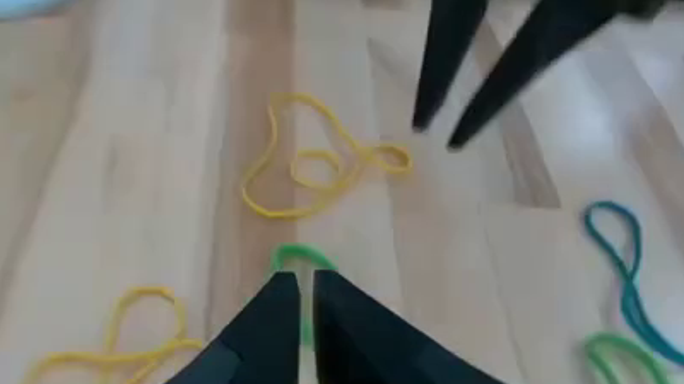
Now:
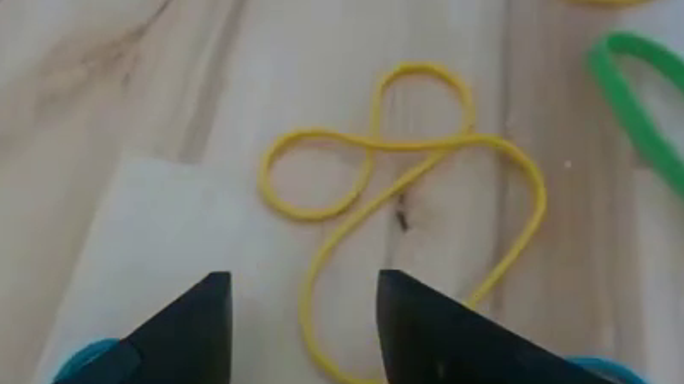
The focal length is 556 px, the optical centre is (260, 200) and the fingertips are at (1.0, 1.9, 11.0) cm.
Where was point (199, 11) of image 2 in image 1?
out of view
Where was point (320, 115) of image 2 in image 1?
[71, 339]
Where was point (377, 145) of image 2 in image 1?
[111, 359]
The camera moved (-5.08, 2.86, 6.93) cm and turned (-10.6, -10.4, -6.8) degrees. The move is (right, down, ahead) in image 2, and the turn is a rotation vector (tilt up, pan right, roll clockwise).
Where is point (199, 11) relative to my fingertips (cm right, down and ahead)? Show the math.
Match in image 1: out of view, so can't triangulate
Estimated depth ≈ 16.6 cm
Right of the camera = (x - centre x) * depth / focal length = (199 - 260) * 16.6 / 556 = -1.8 cm
Down from the camera = (y - centre y) * depth / focal length = (11 - 200) * 16.6 / 556 = -5.6 cm
From the fingertips = (right, down, depth) - fingertips = (-1.8, -5.6, 16.6) - (1.0, 1.9, 11.0) = (-2.8, -7.5, 5.6) cm
Between the fingers? no
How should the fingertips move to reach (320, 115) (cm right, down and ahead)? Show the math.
Match in image 1: (71, 339)
Lens distortion: small
Corrected for the turn = (71, 339) rotated by (10.6, 10.4, 6.8) degrees = (173, 214)
Shift in x = 173 - 320 = -147 px
Pixels from centre = 173 - 260 = -87 px
Depth = (focal length * move right - pixels from centre * move ahead) / shift = (556 * (-5.08) - (-87) * 6.93) / (-147) = (-2824.48 - (-602.91)) / (-147) = -2221.57 / (-147) = 15.1 cm
Right of the camera = (x - centre x) * depth / focal length = (320 - 260) * 15.1 / 556 = 1.6 cm
Down from the camera = (y - centre y) * depth / focal length = (115 - 200) * 15.1 / 556 = -2.3 cm
From the fingertips = (right, down, depth) - fingertips = (1.6, -2.3, 15.1) - (1.0, 1.9, 11.0) = (0.6, -4.2, 4.1) cm
Between the fingers? no
